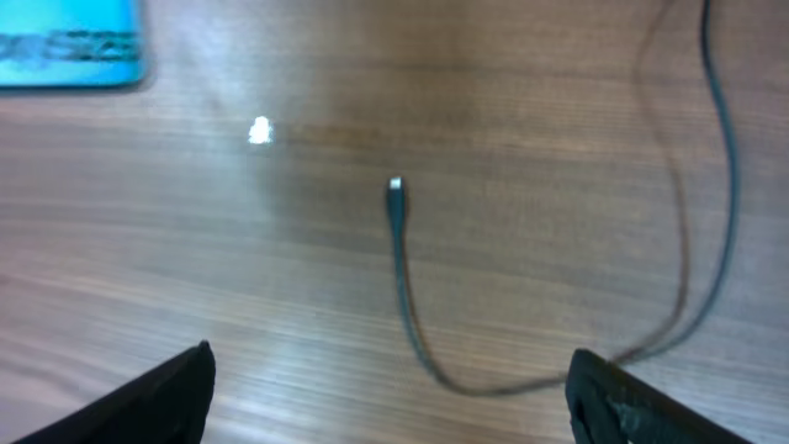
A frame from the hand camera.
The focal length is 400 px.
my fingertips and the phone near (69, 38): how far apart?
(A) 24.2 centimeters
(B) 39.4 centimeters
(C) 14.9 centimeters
B
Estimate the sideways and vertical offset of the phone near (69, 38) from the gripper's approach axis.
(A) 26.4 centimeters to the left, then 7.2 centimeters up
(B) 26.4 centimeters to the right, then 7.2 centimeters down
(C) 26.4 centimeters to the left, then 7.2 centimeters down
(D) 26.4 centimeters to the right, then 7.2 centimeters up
A
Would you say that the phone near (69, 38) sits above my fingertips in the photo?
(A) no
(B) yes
B
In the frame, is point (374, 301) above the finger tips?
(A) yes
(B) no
A
